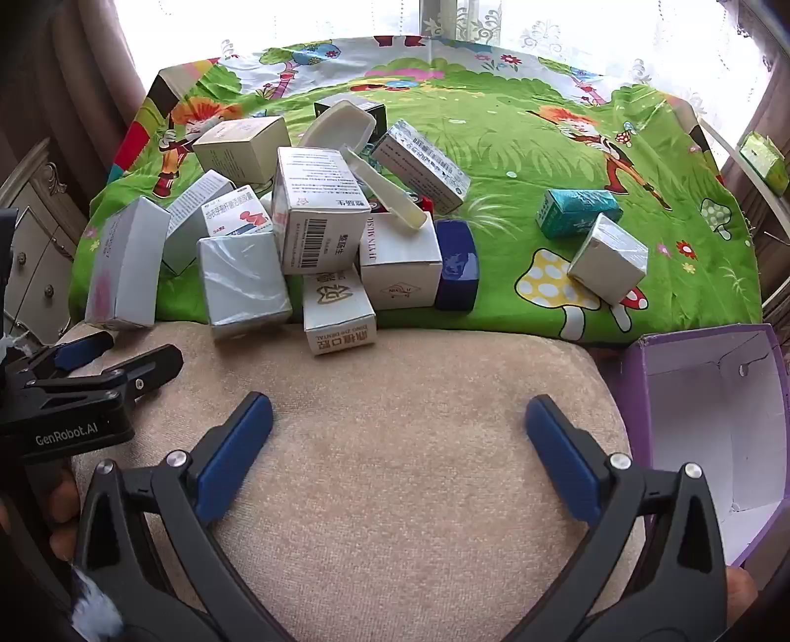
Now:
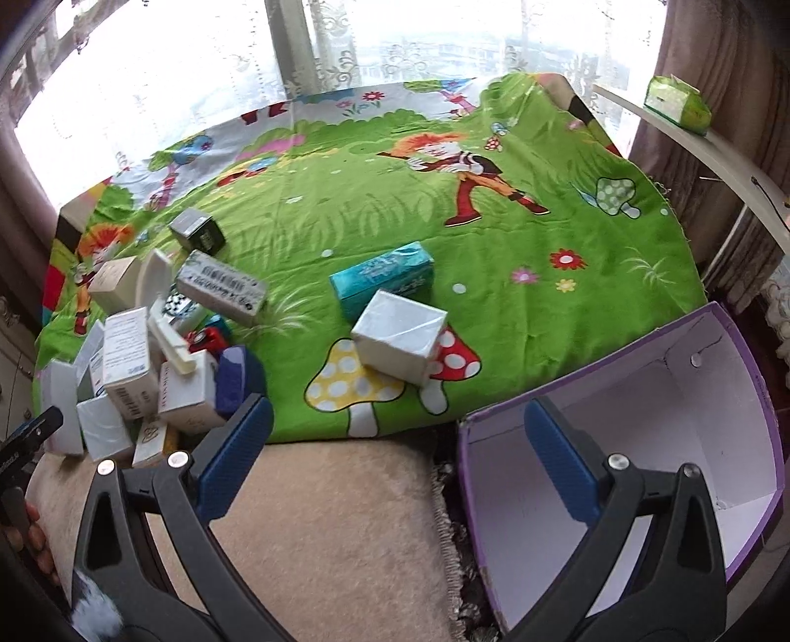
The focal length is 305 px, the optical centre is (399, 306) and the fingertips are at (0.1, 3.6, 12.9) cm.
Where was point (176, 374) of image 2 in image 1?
[389, 228]
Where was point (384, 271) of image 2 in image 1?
[592, 203]
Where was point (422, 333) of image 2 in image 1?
[638, 256]
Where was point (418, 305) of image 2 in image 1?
[630, 236]
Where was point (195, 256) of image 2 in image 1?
[403, 124]
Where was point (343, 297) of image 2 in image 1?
[561, 210]
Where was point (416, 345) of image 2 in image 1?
[638, 263]
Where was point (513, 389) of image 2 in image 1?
[666, 329]
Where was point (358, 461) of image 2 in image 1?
[578, 356]
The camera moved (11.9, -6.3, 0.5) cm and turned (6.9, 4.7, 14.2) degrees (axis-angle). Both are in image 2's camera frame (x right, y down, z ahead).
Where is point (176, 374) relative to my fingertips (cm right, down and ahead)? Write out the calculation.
In image 1: (389, 228)
Lens distortion: too large to triangulate
Depth by eye ≈ 15.4 cm
Right of the camera ≈ -14.5 cm
Down from the camera ≈ 4.4 cm
Offset = (right, down, depth) - fingertips = (-14.5, 4.4, 15.4) - (0.1, 3.6, 12.9) = (-14.6, 0.8, 2.5) cm
Would the fingertips close on that exact spot? no
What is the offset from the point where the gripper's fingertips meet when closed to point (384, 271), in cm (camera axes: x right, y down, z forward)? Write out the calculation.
In image 1: (592, 203)
Lens distortion: too large to triangulate
Depth by eye ≈ 20.4 cm
Right of the camera = (x - centre x) * depth / focal length = (384 - 399) * 20.4 / 305 = -1.0 cm
Down from the camera = (y - centre y) * depth / focal length = (271 - 306) * 20.4 / 305 = -2.3 cm
Offset = (right, down, depth) - fingertips = (-1.0, -2.3, 20.4) - (0.1, 3.6, 12.9) = (-1.1, -5.9, 7.5) cm
Would the fingertips close on that exact spot? no
